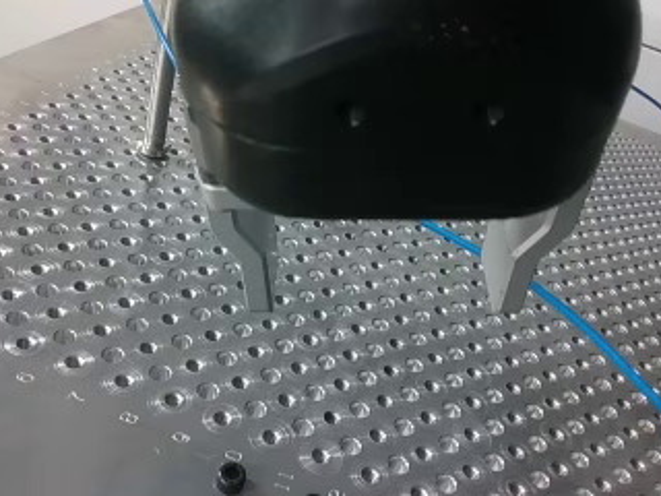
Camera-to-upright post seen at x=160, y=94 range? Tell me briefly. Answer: Depth: 0.359 metres.
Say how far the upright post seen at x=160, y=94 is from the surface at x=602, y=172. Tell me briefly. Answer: About 0.424 metres, straight-line.
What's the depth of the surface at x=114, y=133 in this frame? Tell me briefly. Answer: Approximately 0.390 metres.
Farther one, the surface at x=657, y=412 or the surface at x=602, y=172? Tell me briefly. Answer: Farther: the surface at x=602, y=172
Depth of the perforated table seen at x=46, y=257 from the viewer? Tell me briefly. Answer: Somewhere near 0.283 metres.
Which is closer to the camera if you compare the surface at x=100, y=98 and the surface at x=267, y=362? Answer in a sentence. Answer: The surface at x=267, y=362 is closer to the camera.
